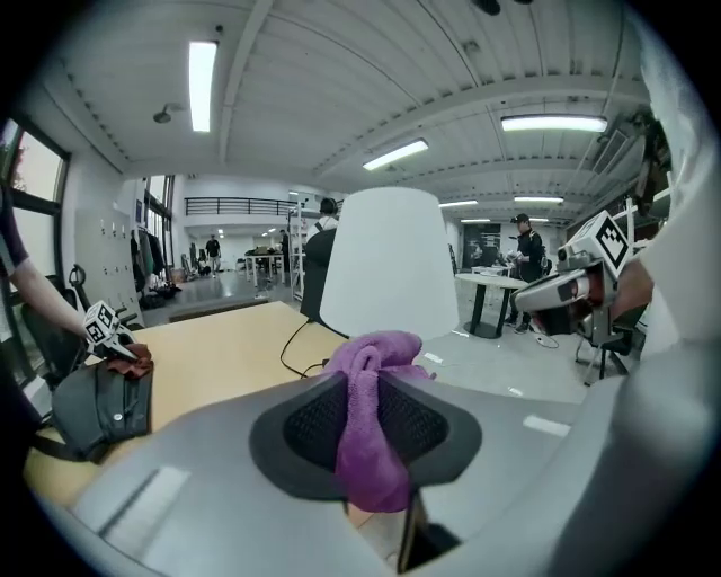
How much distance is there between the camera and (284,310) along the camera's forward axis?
2.742ft

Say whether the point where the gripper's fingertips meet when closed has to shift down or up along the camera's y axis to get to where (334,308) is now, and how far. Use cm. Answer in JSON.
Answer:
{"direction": "up", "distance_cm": 2.8}

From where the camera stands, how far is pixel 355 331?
0.621 feet

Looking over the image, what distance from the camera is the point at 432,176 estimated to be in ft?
10.881

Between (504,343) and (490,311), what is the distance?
1346mm

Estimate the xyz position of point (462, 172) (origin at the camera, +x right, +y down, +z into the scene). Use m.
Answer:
(2.158, -2.421, 2.836)

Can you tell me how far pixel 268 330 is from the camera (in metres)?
0.604

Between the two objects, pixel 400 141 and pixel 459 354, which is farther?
pixel 400 141

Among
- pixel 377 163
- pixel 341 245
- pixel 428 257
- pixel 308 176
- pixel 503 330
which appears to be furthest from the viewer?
pixel 308 176

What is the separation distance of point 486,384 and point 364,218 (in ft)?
5.594

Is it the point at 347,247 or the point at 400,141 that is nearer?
the point at 347,247

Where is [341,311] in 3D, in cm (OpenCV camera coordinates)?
(-2.1, 2.8, 20.2)

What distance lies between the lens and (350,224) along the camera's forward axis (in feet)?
0.664

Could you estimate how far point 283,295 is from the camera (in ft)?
12.010

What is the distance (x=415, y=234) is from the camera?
0.177m

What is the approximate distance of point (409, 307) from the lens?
17.5cm

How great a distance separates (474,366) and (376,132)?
3243mm

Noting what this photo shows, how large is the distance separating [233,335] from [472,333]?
256.2cm

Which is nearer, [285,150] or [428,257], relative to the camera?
[428,257]

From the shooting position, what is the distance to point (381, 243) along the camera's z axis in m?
0.181

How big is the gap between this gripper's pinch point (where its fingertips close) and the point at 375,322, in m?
0.073

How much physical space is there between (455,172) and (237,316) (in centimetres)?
432.4

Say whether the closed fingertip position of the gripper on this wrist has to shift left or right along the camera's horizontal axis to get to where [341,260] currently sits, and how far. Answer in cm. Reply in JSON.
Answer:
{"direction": "left", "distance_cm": 3.0}

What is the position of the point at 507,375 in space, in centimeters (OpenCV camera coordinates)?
(139.0, 82.3, 118.9)

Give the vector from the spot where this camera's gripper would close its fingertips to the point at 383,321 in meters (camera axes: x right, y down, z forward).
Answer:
(0.018, -0.018, 0.069)

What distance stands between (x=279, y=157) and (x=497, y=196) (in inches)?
216.09

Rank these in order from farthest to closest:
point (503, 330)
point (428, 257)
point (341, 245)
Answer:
point (503, 330) → point (341, 245) → point (428, 257)
